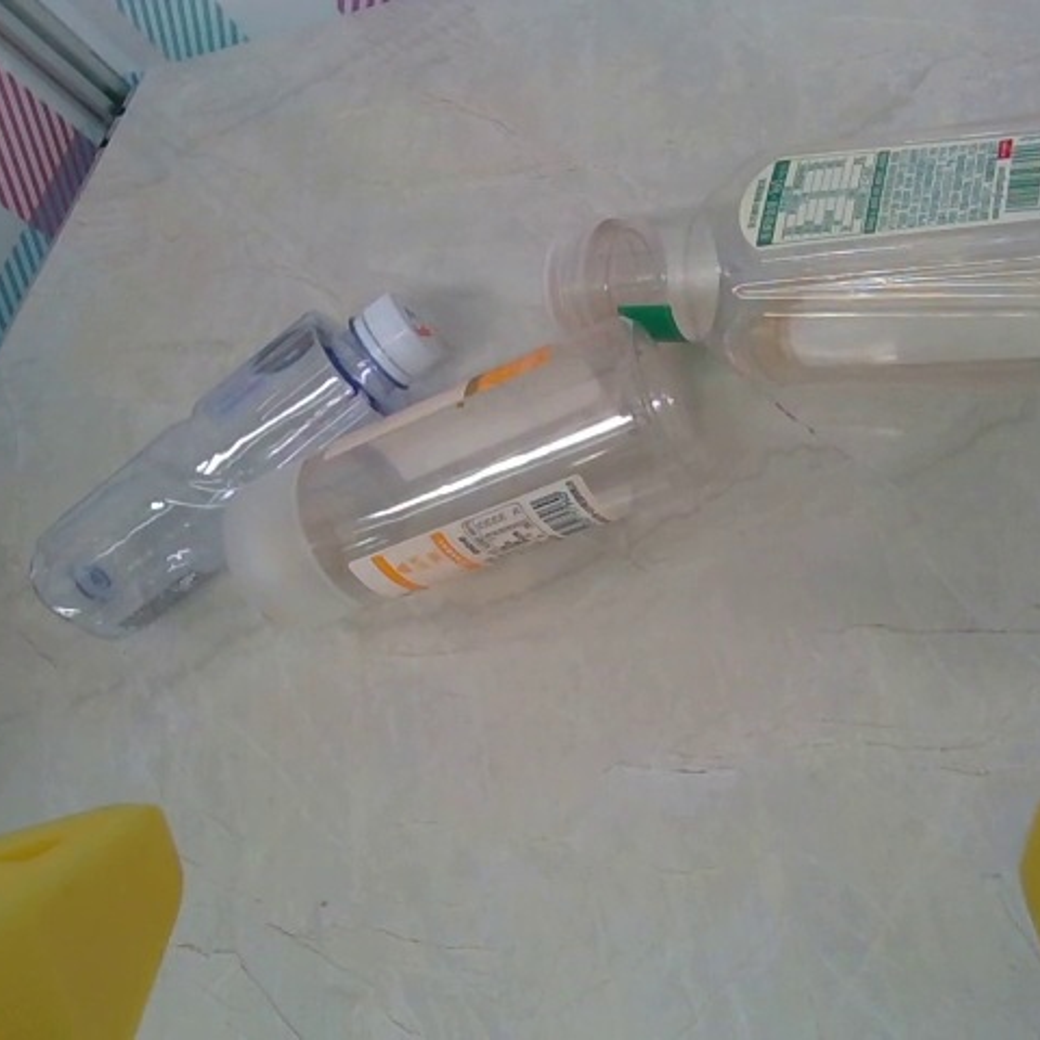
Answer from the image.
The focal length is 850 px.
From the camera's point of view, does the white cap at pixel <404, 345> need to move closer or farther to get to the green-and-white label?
Closer
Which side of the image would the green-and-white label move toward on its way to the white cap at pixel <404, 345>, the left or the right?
Left
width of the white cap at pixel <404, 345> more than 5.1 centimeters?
No
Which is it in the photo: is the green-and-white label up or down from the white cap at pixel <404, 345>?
Up
